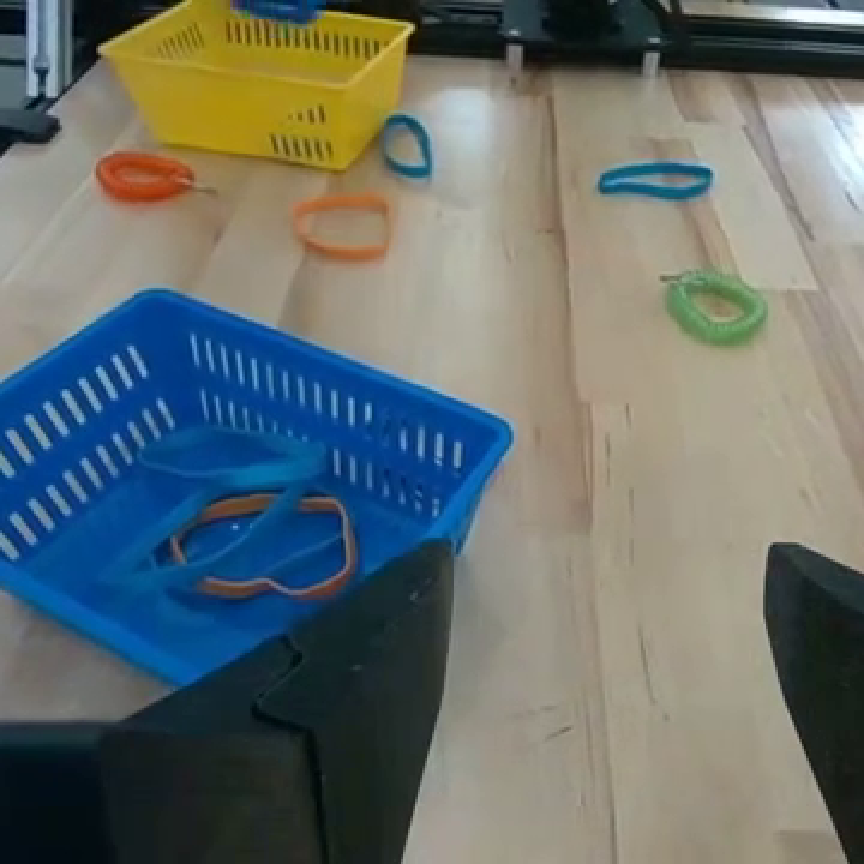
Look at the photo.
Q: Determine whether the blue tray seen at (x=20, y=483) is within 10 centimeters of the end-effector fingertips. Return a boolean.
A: false
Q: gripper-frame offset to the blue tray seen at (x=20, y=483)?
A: left: 18.5 centimeters, then down: 4.8 centimeters, then forward: 13.5 centimeters
